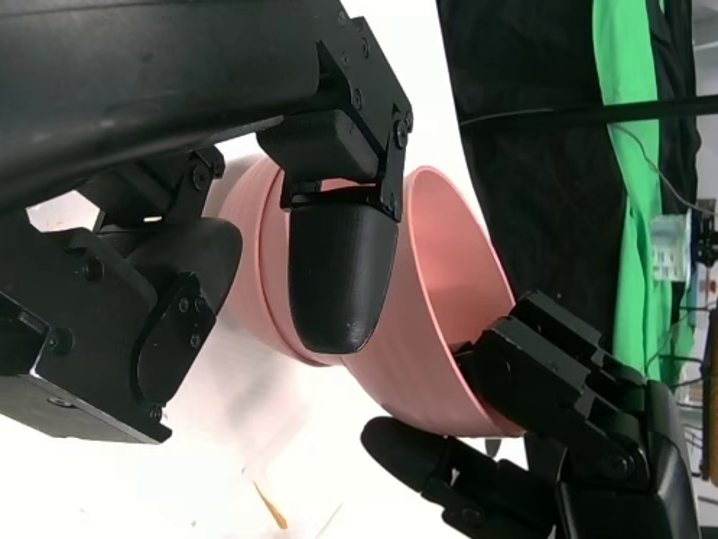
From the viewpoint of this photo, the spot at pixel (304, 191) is 13.0 centimeters away.
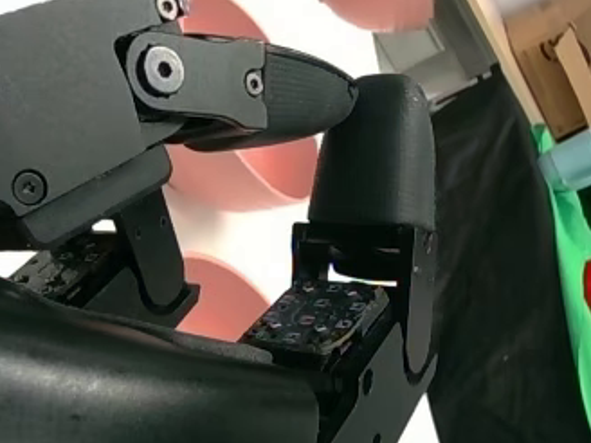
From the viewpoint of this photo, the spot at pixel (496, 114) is 111.1 centimeters away.
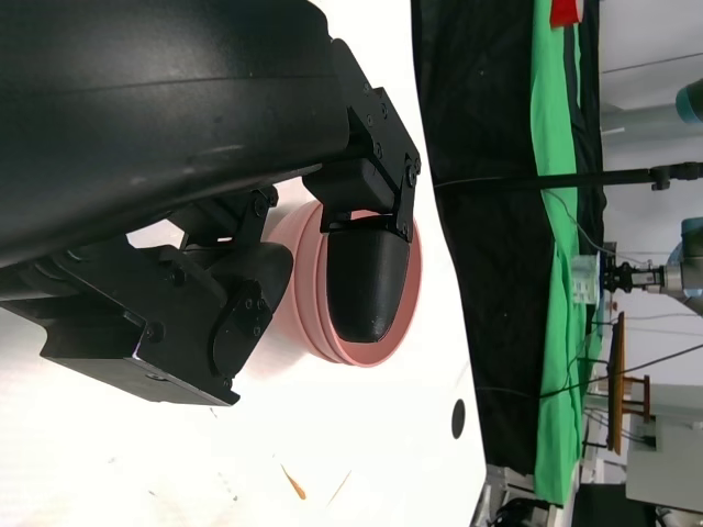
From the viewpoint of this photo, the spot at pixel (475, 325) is 96.9 centimeters away.
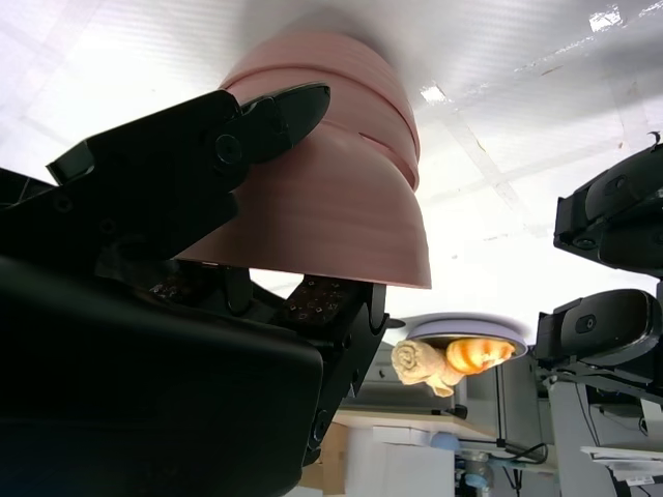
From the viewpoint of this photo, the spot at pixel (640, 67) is 23.1 centimeters away.
